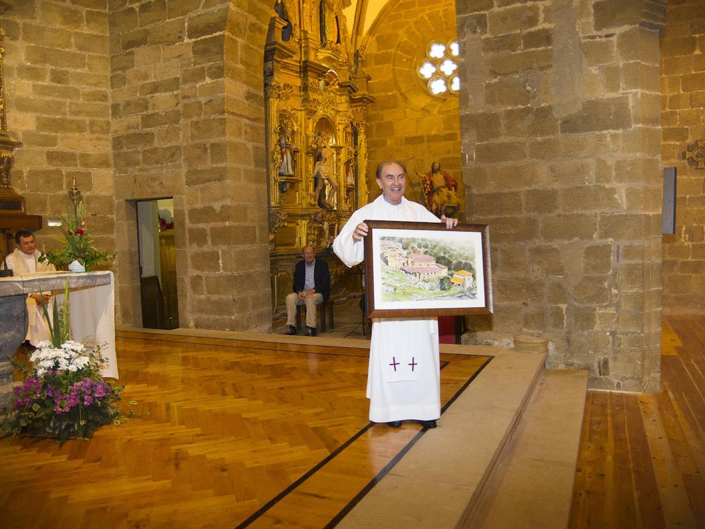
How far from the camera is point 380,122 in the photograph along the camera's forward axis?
1333 cm

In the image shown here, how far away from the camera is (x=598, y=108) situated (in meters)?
5.73

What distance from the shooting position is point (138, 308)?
28.8 ft

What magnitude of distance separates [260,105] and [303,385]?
191 inches

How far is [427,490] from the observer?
297cm

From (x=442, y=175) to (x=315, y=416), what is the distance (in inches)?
343

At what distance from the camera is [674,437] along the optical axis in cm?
454

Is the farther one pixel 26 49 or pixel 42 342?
pixel 26 49

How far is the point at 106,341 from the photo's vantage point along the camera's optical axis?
16.6 ft

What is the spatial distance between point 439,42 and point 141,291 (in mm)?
8394

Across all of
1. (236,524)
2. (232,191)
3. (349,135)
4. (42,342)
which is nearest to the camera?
(236,524)

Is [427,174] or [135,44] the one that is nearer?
[135,44]

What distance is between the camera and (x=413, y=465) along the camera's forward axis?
10.8 ft

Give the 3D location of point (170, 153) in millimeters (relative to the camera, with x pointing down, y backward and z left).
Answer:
(-1543, -8162, 2544)

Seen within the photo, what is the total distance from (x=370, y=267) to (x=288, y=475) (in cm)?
127

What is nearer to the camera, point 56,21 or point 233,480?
point 233,480

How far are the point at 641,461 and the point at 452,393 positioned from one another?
1.42m

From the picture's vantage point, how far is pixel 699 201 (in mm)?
10498

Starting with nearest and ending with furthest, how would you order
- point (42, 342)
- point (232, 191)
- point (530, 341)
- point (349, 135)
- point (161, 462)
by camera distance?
point (161, 462) → point (42, 342) → point (530, 341) → point (232, 191) → point (349, 135)

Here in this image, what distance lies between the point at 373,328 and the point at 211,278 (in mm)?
4584

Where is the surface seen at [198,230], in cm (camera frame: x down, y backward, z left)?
(-46, -805, 212)

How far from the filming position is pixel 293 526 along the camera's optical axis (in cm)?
268

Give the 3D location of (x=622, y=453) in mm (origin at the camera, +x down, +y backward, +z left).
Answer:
(1392, -4254, -1985)
